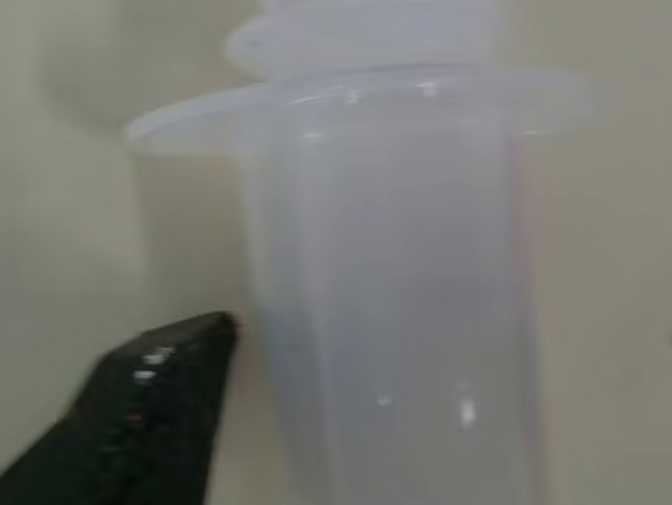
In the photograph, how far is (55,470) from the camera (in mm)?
64

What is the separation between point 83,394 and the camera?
73mm

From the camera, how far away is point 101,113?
99 mm

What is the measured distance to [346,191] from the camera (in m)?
0.09

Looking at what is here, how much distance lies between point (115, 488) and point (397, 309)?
4.0cm

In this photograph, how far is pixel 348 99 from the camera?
0.09m

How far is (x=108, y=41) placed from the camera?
0.10 m

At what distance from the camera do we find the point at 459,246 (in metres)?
0.09

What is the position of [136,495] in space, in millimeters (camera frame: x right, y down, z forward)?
(-19, 23, 67)

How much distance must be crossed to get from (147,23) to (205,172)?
0.02 metres

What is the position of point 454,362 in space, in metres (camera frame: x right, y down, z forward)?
(0.016, 0.015, 0.091)

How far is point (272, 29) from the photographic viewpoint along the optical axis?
99mm

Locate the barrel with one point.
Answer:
(395,442)

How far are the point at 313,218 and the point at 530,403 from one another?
41mm
